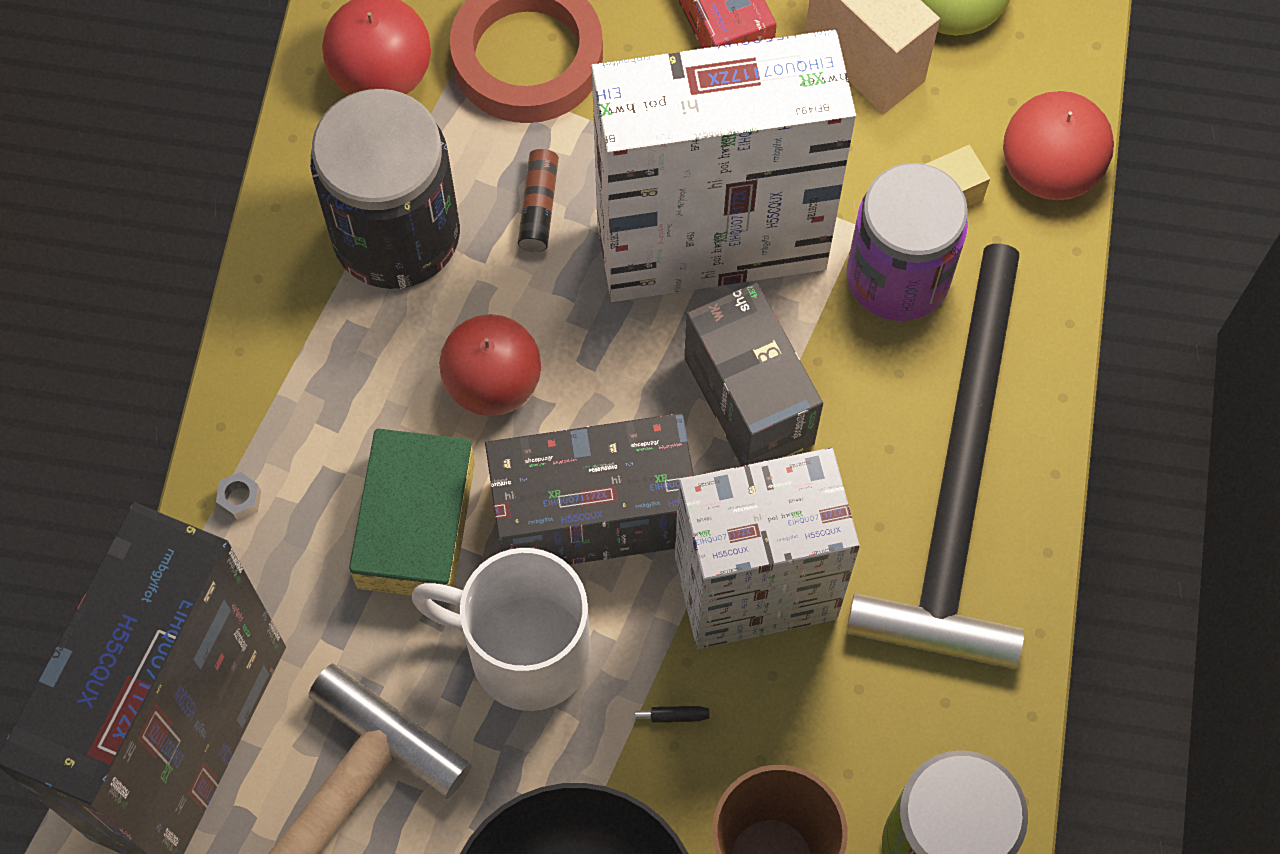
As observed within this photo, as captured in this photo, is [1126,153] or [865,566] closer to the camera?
[865,566]

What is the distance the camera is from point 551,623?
140.0 cm

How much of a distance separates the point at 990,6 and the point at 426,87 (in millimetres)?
403

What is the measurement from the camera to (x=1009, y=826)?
1.25m

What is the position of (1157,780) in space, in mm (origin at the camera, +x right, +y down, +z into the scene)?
(533, 364, 2229)

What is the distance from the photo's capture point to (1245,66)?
254.0 centimetres

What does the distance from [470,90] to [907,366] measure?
1.197 feet

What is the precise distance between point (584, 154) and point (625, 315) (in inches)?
5.05

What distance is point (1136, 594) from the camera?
230.3cm

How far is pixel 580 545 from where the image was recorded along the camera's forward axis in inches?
54.53

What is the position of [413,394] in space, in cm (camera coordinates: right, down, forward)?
(-15.3, -2.2, 146.3)

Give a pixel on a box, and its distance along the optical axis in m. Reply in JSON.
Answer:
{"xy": [147, 689], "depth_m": 1.164}

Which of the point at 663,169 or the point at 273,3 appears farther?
the point at 273,3

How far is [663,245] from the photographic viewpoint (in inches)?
55.87

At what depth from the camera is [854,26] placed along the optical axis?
1.49 m

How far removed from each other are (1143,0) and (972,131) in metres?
1.14

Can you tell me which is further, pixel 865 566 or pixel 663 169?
pixel 865 566

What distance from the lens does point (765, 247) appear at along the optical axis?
144.7 centimetres

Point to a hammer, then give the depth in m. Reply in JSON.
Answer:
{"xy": [367, 759], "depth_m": 1.346}
